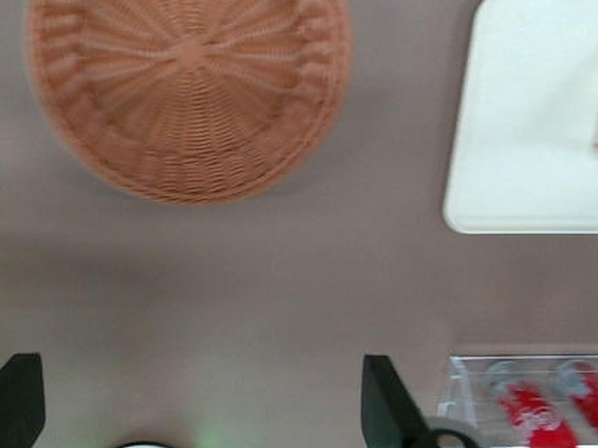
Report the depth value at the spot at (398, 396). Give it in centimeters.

roughly 13 cm

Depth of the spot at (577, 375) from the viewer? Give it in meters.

roughly 0.72 m

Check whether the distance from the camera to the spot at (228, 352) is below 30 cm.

nope

